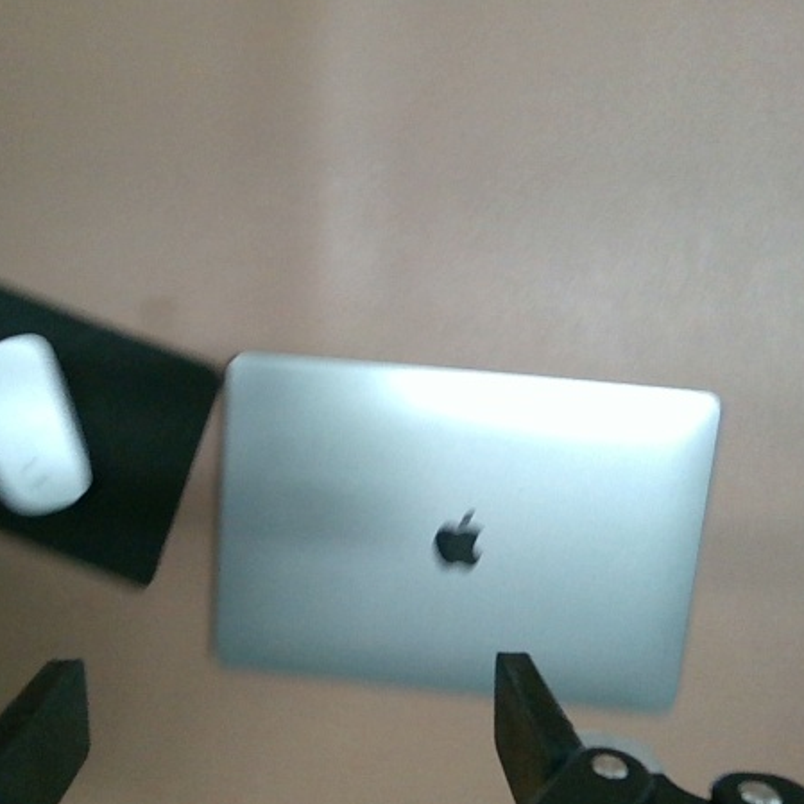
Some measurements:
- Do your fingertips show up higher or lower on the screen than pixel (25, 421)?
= lower
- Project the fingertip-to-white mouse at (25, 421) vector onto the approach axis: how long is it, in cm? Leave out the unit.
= 27.1
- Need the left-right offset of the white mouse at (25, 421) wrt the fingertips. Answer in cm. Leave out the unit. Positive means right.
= -18.6
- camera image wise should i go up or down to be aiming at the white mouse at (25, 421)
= up
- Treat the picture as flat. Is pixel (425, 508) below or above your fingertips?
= above
